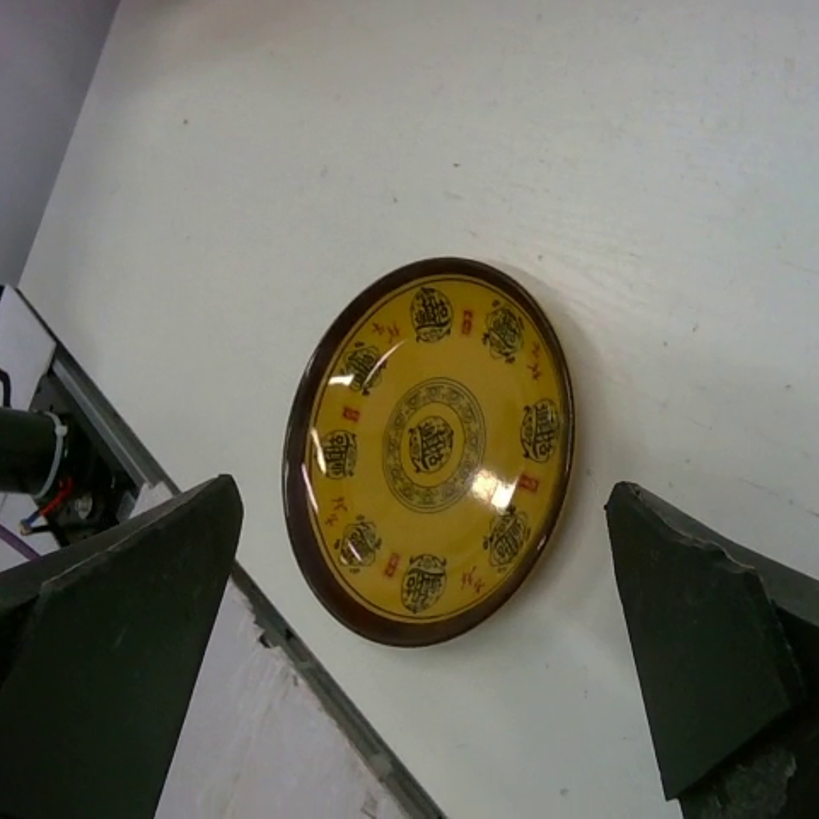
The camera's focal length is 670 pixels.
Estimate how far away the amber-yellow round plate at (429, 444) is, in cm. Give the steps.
Real size ~ 14.7 cm
Edge pixels: (401, 644), (456, 260)
Size in the image = sqrt((456 - 401)**2 + (644 - 260)**2) = 388 px
Depth = focal length * real size / size in the image = 670 * 14.7 / 388 = 25.4 cm
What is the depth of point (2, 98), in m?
0.647
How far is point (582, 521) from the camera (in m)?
0.224
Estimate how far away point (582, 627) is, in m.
0.217
